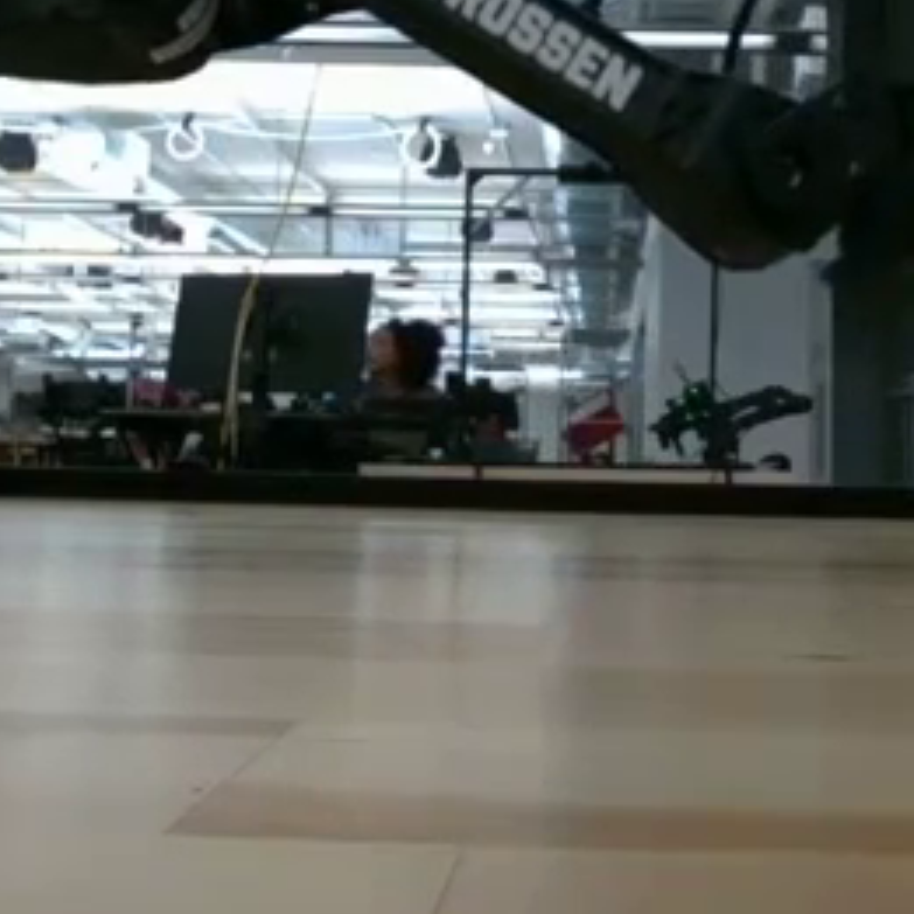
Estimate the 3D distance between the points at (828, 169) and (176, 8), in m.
0.242
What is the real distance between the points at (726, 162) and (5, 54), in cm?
26.2
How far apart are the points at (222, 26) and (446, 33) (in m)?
0.104
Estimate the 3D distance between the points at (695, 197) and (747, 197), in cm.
2.0
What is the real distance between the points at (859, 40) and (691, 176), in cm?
10.4
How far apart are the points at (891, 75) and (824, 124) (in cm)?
3.4
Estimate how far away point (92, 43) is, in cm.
40.8
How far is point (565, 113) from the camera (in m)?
0.441
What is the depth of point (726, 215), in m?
0.425
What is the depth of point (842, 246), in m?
0.466
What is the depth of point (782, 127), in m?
0.424
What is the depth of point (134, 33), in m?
0.403
